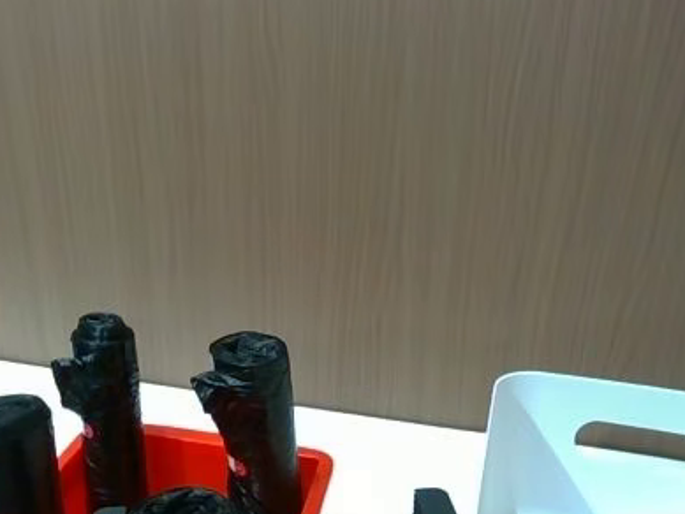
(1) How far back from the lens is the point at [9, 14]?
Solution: Maybe 589 millimetres.
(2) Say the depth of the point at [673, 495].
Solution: About 472 millimetres.
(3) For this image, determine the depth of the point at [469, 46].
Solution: Close to 530 millimetres.
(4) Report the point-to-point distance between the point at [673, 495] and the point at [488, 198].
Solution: approx 243 millimetres
